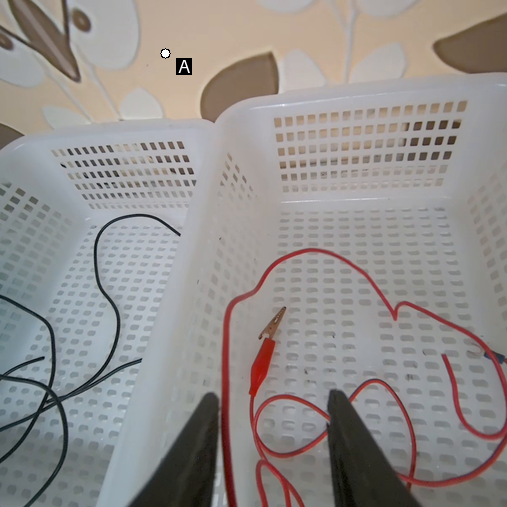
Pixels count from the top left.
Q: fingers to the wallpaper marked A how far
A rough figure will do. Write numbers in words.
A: Thirty-one centimetres.
